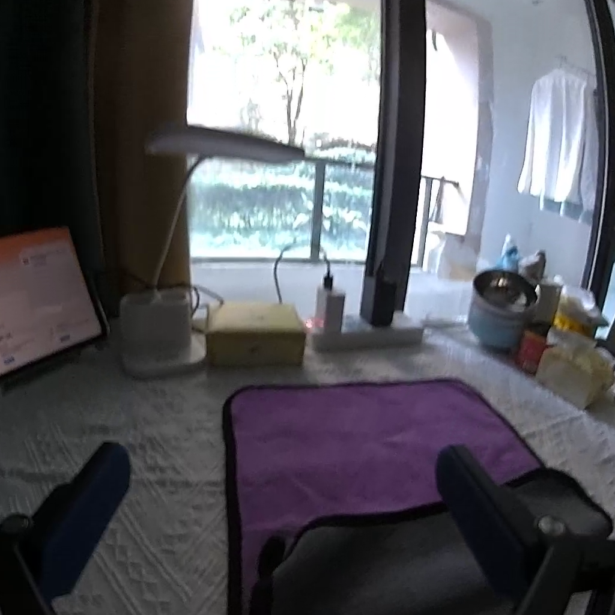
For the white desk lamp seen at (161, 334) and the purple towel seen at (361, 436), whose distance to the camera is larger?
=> the white desk lamp
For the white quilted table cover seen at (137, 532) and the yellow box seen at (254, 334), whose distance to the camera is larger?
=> the yellow box
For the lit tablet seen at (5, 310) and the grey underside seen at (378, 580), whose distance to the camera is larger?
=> the lit tablet
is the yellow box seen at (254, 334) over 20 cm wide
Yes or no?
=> no
